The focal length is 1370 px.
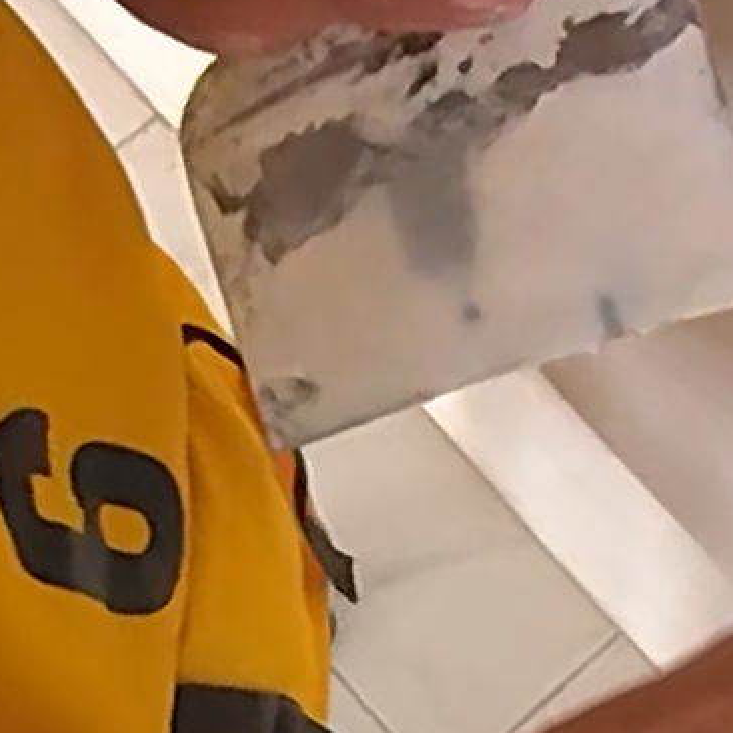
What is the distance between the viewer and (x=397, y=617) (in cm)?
130.6

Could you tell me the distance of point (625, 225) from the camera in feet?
0.902

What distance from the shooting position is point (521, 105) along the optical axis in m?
0.285

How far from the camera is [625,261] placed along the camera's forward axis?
0.277 meters

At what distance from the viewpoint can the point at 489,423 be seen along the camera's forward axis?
120.5cm

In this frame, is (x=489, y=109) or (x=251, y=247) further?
(x=251, y=247)

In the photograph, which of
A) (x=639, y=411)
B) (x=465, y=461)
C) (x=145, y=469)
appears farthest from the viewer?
(x=465, y=461)

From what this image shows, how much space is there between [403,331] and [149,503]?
0.138 m

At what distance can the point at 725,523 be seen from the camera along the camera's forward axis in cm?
50.8

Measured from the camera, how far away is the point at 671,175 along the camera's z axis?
0.265 m

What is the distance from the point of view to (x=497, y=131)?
0.949 feet

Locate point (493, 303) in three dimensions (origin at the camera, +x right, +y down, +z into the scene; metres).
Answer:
(0.028, -0.014, 0.298)

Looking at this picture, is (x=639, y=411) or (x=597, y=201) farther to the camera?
(x=639, y=411)

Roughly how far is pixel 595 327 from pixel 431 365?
0.144 feet

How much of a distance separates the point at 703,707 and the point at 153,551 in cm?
18.5

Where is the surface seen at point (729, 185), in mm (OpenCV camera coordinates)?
(69, -34, 258)

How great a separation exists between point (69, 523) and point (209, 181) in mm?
105

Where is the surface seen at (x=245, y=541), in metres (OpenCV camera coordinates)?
(-0.045, 0.065, 0.513)

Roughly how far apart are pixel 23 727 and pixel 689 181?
0.238m

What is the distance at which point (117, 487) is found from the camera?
1.344 ft

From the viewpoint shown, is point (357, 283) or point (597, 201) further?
point (357, 283)

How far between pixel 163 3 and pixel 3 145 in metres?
0.077

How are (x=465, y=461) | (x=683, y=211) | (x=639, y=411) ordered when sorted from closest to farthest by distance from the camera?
(x=683, y=211)
(x=639, y=411)
(x=465, y=461)
